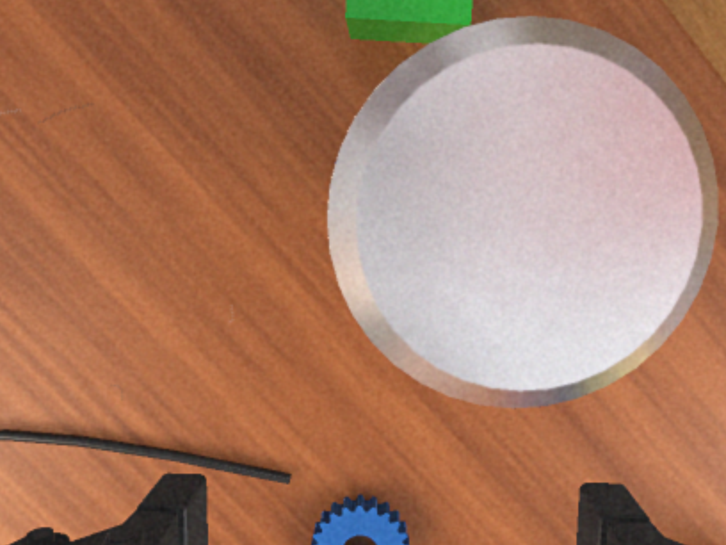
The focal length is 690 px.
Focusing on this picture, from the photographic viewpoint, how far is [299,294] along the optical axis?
0.750 ft

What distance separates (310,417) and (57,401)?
0.281 feet

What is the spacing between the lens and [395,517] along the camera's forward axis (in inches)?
9.27

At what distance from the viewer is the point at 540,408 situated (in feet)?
0.765

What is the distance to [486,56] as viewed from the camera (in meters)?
0.086

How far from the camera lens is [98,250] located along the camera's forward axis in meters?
0.228

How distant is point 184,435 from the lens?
238 mm

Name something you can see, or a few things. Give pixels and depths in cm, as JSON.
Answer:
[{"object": "can", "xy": [522, 212], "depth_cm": 8.9}]

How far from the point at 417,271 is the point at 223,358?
0.155m

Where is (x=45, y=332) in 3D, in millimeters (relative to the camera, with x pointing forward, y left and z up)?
(233, 106, -20)

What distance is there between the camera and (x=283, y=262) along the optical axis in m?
0.227

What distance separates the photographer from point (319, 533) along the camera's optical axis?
0.234 m

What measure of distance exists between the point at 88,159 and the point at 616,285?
183 millimetres

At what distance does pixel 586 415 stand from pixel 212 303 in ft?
0.431

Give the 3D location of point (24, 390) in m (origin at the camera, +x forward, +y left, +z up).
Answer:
(0.236, 0.114, -0.040)
